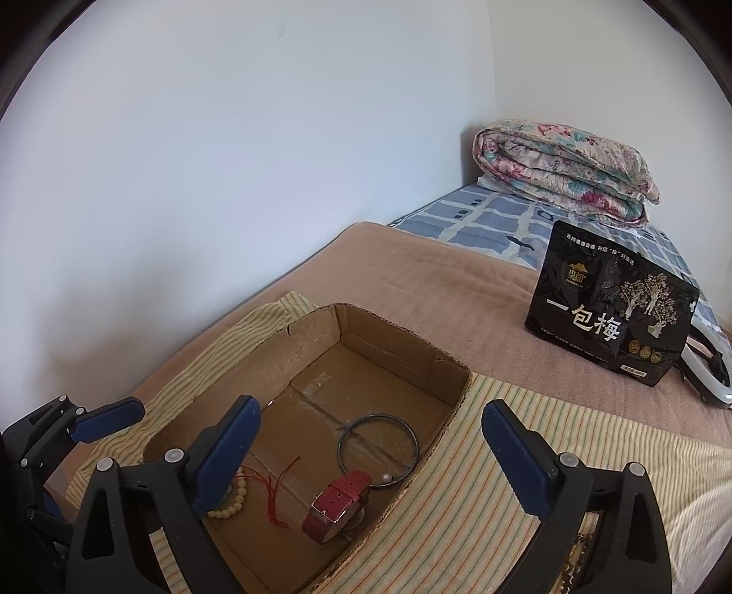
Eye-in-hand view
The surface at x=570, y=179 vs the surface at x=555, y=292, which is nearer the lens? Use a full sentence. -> Of the surface at x=555, y=292 and the surface at x=570, y=179, the one nearer the lens is the surface at x=555, y=292.
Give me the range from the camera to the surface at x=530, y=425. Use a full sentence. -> Looking through the camera, the surface at x=530, y=425 is about 23.1 centimetres away.
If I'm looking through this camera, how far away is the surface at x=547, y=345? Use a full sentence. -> The camera sees the surface at x=547, y=345 at a depth of 31.0 centimetres.
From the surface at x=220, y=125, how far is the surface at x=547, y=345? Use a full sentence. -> From the surface at x=220, y=125 to the surface at x=547, y=345 it is 53.0 centimetres.
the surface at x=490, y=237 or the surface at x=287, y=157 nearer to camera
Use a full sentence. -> Comparing the surface at x=490, y=237 and the surface at x=287, y=157, the smaller distance from the camera belongs to the surface at x=287, y=157.
